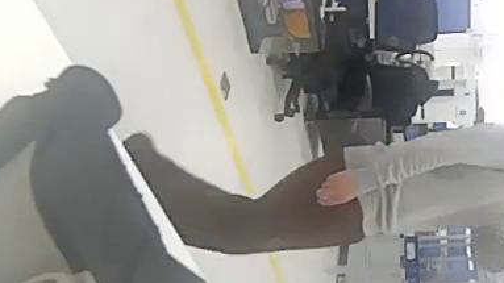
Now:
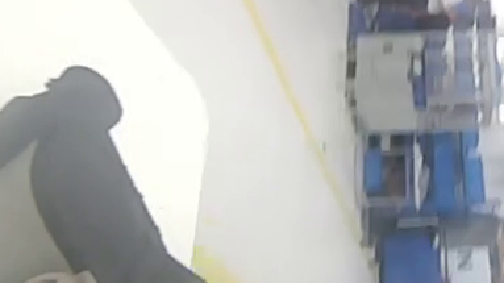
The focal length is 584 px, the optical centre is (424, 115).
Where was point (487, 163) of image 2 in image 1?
out of view
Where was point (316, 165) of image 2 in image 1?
out of view
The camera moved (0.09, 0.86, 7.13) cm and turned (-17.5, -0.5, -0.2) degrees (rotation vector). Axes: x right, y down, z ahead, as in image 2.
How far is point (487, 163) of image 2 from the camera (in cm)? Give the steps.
In image 1: out of view, so can't triangulate
Depth by eye: about 682.7 cm
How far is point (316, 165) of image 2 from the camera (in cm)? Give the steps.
In image 1: out of view, so can't triangulate
Depth by eye: about 473.4 cm
